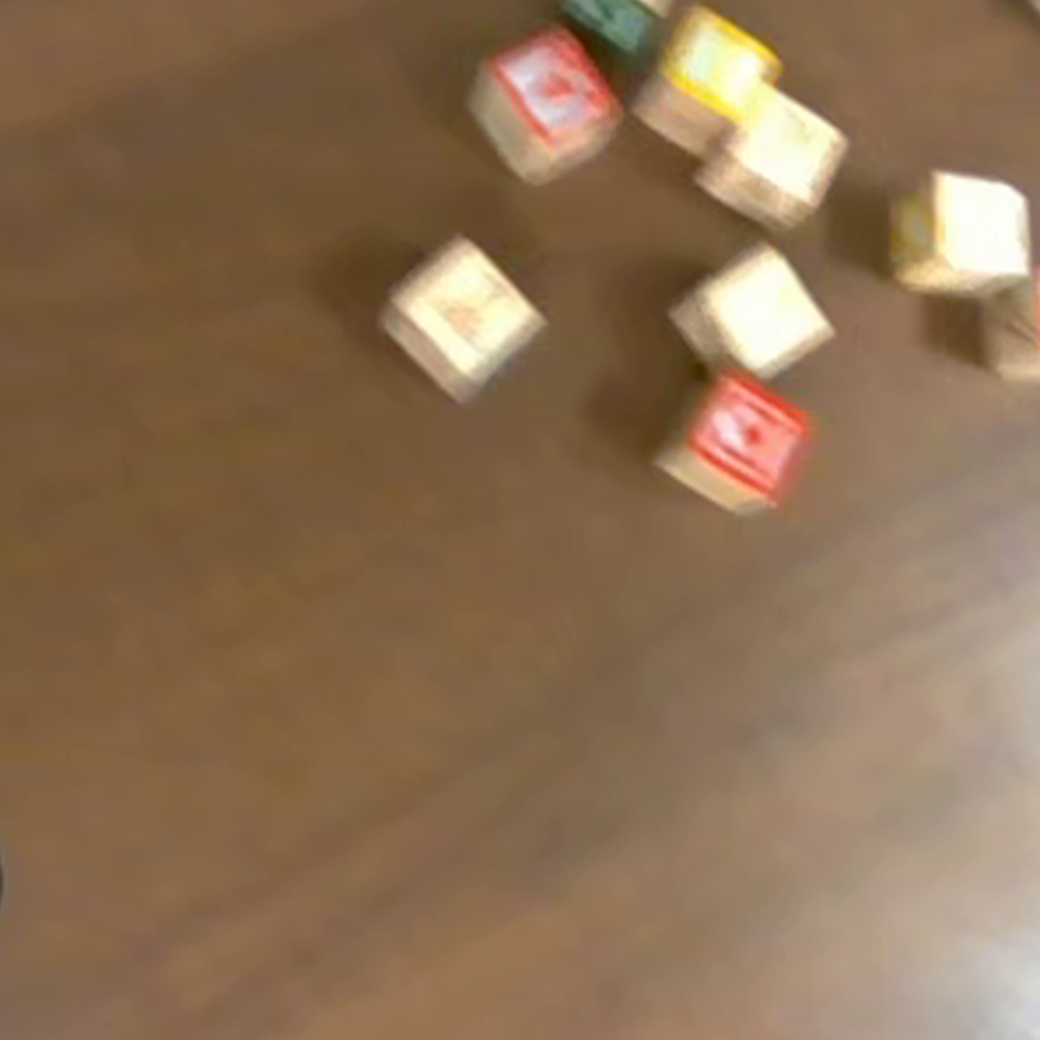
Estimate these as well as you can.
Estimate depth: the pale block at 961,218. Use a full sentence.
The pale block at 961,218 lies at roughly 15.0 in from the camera.
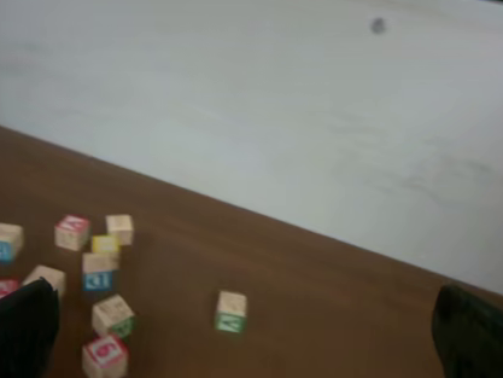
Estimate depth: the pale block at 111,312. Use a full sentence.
The pale block at 111,312 lies at roughly 15.6 in from the camera.
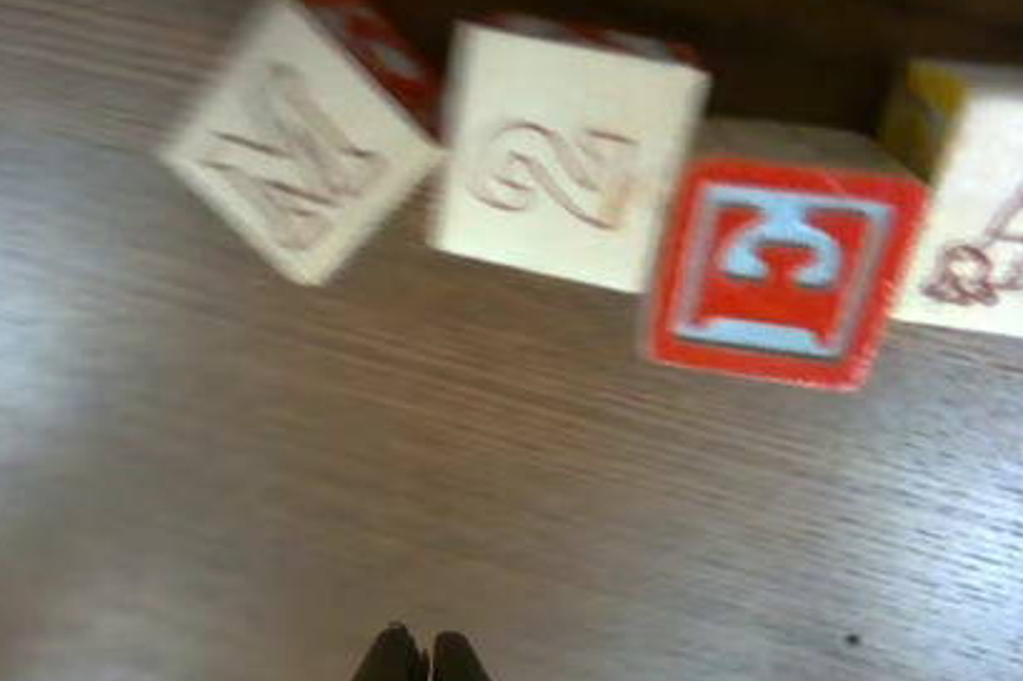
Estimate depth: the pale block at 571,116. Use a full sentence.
The pale block at 571,116 lies at roughly 4.1 in from the camera.
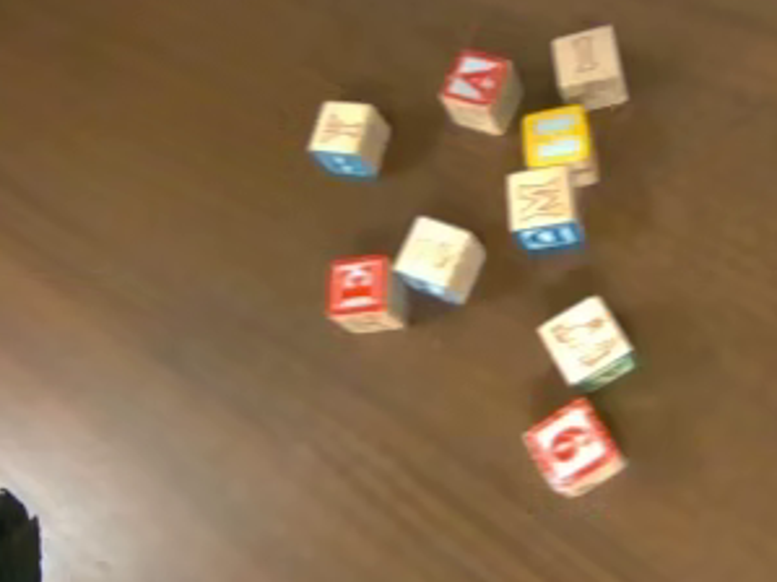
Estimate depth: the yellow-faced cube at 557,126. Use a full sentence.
The yellow-faced cube at 557,126 lies at roughly 16.3 in from the camera.
